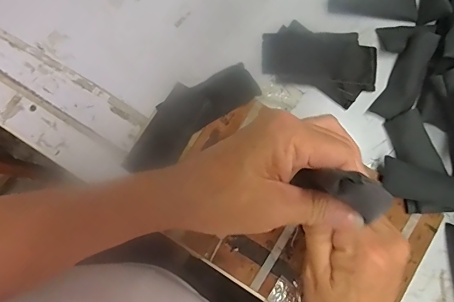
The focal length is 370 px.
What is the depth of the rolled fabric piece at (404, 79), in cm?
41.9
